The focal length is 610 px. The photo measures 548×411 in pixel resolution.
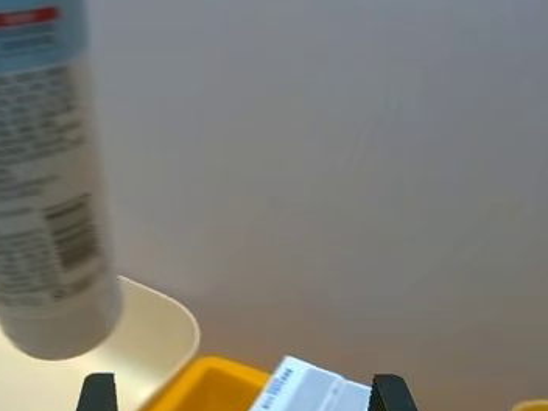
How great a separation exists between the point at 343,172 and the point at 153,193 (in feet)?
0.45

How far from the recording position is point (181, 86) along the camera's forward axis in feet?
1.24

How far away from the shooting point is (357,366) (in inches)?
15.45

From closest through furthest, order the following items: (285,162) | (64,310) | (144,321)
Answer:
(64,310), (285,162), (144,321)

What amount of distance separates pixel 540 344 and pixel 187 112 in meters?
0.24

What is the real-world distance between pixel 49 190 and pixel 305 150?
8.23 inches

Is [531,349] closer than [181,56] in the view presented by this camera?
Yes

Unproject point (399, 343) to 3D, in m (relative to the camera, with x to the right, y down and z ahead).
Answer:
(0.075, 0.084, 0.374)

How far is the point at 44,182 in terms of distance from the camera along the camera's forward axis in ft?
0.55

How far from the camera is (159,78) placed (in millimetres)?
384

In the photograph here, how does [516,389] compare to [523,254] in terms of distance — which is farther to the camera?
[516,389]

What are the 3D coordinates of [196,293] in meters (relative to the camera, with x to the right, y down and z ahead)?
(-0.055, 0.063, 0.429)

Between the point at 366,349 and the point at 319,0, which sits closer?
the point at 319,0

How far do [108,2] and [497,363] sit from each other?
12.37 inches

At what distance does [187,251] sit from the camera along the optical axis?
1.380ft

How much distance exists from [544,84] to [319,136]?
4.41 inches

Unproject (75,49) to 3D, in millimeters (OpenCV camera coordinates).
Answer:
(-51, -40, 156)

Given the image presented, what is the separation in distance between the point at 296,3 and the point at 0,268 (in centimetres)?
22.0

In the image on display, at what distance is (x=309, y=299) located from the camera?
39.1 cm

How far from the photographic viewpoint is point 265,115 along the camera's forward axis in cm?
36.3

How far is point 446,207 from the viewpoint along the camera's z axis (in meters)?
0.34

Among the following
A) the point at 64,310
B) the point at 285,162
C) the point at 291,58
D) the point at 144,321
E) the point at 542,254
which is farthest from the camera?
the point at 144,321

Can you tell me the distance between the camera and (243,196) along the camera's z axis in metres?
0.39
